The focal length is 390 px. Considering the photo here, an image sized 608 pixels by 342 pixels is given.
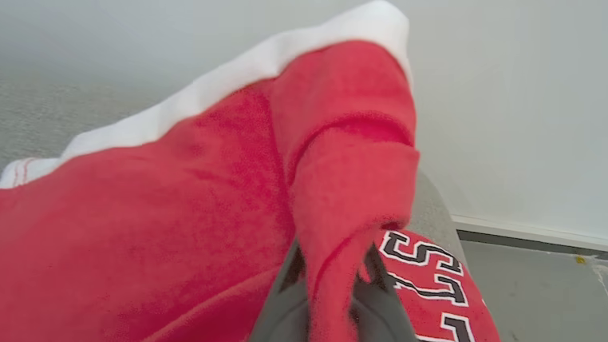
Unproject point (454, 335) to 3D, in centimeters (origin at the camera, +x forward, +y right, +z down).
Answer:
(20.1, 8.4, 9.1)

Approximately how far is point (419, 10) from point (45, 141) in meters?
0.321

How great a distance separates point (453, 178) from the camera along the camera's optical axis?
21.15 inches

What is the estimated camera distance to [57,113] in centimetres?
26.8

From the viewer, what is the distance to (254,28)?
15.64 inches

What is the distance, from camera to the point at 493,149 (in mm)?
496

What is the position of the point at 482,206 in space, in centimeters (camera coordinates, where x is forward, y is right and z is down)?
(58.8, 28.1, 5.4)

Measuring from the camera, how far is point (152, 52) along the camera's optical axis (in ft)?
1.370

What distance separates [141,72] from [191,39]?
0.068m

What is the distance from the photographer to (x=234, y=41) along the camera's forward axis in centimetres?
40.6

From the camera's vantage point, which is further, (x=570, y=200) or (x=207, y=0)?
(x=570, y=200)

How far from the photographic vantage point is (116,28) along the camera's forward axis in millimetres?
400

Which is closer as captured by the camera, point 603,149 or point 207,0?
point 207,0

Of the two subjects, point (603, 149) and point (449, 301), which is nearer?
point (449, 301)

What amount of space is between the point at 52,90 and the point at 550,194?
609mm

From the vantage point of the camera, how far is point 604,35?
0.379 m

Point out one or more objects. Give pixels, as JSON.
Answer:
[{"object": "floor", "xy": [553, 289]}]

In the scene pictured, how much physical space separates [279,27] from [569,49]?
29.7cm
